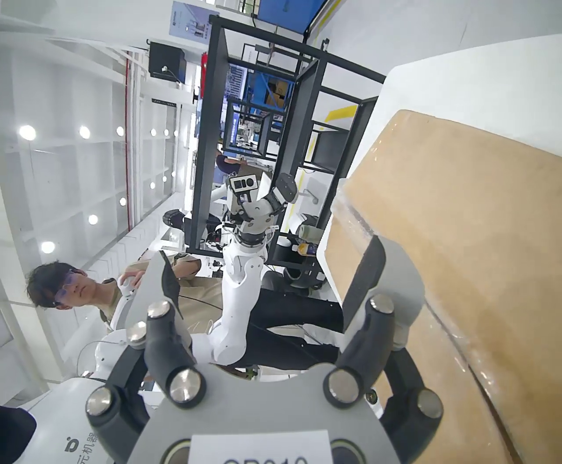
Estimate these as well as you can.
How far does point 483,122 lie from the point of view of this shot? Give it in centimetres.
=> 28 centimetres
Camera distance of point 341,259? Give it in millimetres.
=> 333 millimetres
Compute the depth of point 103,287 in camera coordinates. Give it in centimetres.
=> 92 centimetres
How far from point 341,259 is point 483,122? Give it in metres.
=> 0.30 metres
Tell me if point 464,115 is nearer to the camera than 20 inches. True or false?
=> True
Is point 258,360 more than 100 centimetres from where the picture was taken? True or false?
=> False
